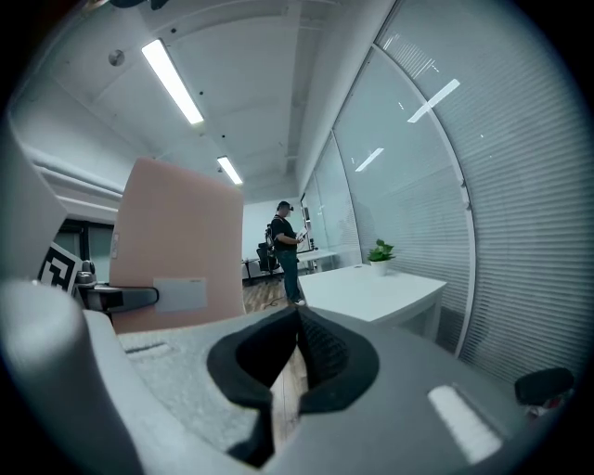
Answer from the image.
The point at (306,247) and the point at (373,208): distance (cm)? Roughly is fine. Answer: 356 centimeters.
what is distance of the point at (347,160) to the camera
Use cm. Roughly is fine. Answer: 140 centimeters.
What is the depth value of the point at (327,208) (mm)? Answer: 2335 millimeters.
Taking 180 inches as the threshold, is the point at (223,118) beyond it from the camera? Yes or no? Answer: No.
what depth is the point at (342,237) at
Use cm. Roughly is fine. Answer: 188 centimeters.
